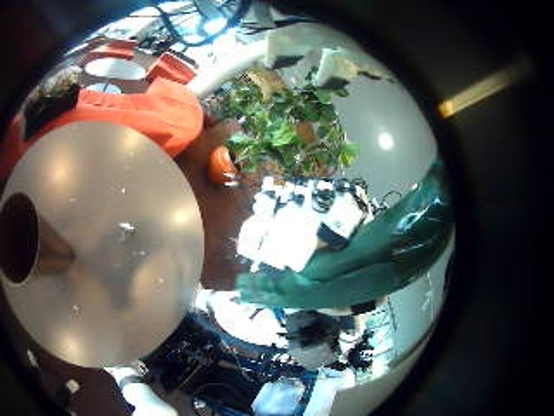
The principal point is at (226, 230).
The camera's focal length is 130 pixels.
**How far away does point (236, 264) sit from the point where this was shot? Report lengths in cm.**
~214.4 centimeters

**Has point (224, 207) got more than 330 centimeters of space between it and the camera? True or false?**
false

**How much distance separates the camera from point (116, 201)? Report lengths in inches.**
~13.6 inches

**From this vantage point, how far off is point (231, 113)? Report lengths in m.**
~2.141 meters

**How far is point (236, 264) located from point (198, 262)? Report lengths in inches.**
~65.1 inches

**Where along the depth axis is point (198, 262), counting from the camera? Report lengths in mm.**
~575 millimeters

